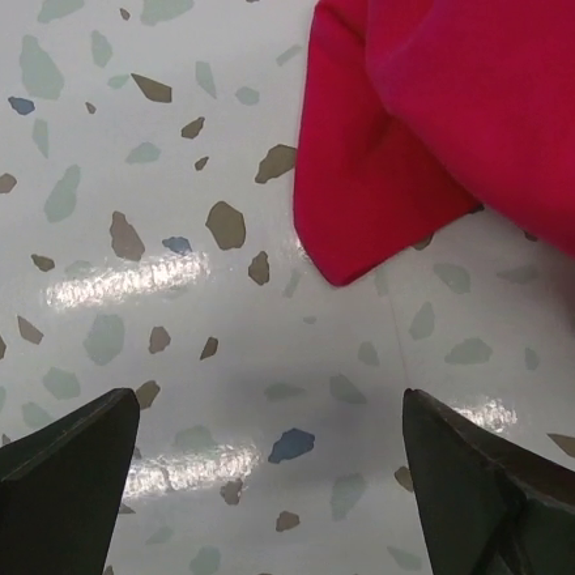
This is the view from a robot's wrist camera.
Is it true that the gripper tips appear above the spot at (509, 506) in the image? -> Yep.
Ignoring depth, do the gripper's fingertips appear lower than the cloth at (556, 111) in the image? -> Yep.
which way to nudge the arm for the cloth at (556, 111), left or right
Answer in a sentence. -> To bring the tool in line with the cloth at (556, 111), nudge it right.
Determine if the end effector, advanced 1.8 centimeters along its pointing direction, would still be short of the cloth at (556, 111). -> yep
